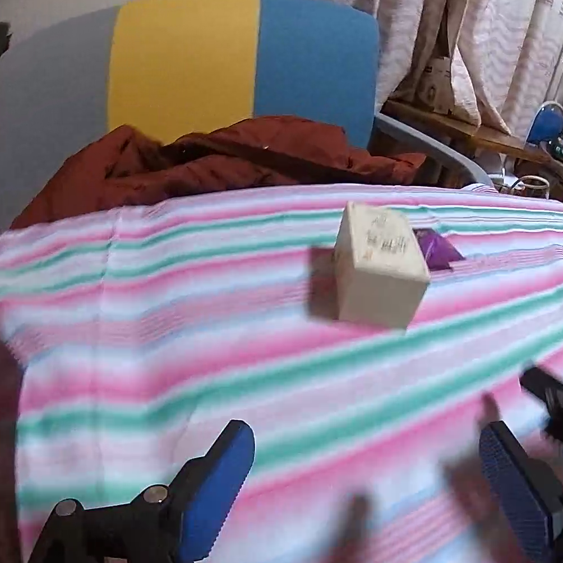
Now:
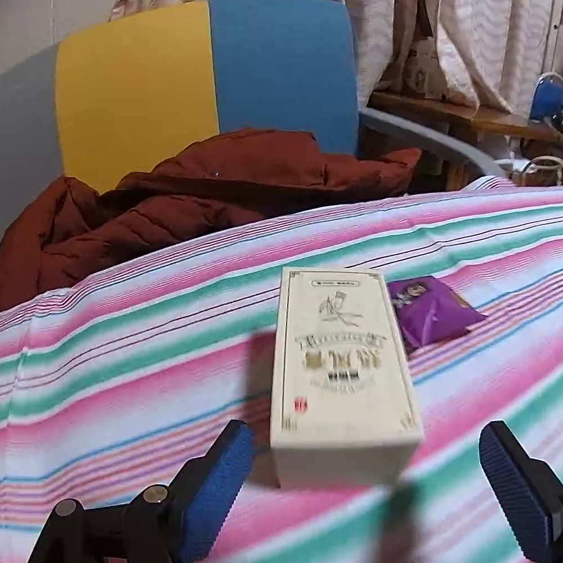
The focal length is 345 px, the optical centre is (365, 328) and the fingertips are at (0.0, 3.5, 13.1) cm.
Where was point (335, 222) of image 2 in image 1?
[362, 193]
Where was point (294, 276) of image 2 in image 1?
[356, 205]
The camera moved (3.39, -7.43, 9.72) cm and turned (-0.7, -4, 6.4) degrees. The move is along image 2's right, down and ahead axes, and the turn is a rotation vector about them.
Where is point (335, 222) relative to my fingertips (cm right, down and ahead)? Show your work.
In image 1: (362, 193)
Lens distortion: small
With the camera's turn undone = (362, 193) rotated by (0.7, 4, -6.4) degrees = (371, 188)
Disparity in x = 371 - 335 = 36 px
Pixels from centre = 371 - 365 = 6 px
Depth = (focal length · move right - pixels from centre · move ahead) / disparity = (345 · 3.39 - 6 · 9.72) / 36 = (1169.55 - 58.32) / 36 = 1111.23 / 36 = 30.9 cm
Right of the camera ≈ -2.8 cm
Down from the camera ≈ -9.8 cm
From the fingertips = (right, down, depth) - fingertips = (-2.8, -9.8, 30.9) - (0.0, 3.5, 13.1) = (-2.8, -13.3, 17.8) cm
Between the fingers? no
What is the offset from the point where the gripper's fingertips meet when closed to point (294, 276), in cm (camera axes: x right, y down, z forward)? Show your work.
In image 1: (356, 205)
Lens distortion: too large to triangulate
Estimated depth ≈ 16.2 cm
Right of the camera = (x - centre x) · depth / focal length = (294 - 365) · 16.2 / 345 = -3.3 cm
Down from the camera = (y - centre y) · depth / focal length = (276 - 328) · 16.2 / 345 = -2.4 cm
From the fingertips = (right, down, depth) - fingertips = (-3.3, -2.4, 16.2) - (0.0, 3.5, 13.1) = (-3.3, -5.9, 3.1) cm
Between the fingers? no
